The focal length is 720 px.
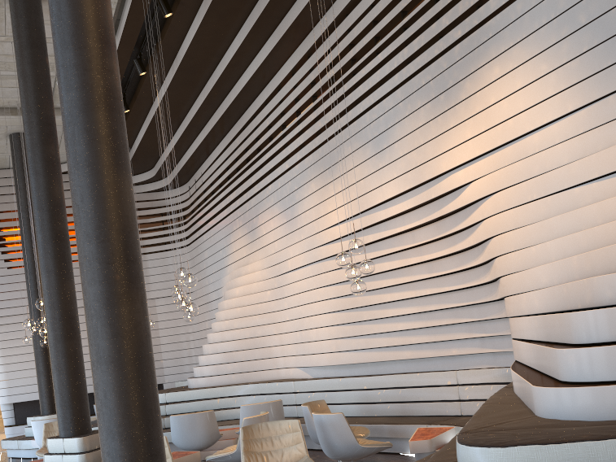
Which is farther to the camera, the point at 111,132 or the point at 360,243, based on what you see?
the point at 360,243

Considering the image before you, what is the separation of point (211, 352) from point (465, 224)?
6.27 m

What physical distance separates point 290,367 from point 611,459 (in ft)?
27.1

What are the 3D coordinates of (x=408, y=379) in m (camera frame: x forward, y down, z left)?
(8.66, 1.81, -1.24)

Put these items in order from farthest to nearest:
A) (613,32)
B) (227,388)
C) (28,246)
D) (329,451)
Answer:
(28,246) > (227,388) > (329,451) > (613,32)

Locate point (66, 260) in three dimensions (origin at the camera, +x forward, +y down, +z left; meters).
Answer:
(8.33, 0.35, 2.83)

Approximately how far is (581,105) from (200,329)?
1162cm

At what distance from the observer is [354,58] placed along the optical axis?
8.80m

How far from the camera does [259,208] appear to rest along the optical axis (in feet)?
38.4

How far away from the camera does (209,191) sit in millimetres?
14711

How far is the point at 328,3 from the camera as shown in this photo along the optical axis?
8.94 m

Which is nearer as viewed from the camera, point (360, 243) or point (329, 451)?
point (329, 451)

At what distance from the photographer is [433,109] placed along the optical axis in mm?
7094

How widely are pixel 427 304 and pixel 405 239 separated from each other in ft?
2.62

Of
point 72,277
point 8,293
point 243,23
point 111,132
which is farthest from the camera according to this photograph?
point 8,293

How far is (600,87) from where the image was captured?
5213 mm

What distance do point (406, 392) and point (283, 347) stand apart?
2852 millimetres

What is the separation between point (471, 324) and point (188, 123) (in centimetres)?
719

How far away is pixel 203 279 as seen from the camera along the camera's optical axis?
15226 mm

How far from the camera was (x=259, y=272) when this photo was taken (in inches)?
462

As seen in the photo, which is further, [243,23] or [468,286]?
[243,23]

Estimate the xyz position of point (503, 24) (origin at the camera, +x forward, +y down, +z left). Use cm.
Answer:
(613, -166, -158)

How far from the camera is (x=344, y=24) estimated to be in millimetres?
8885
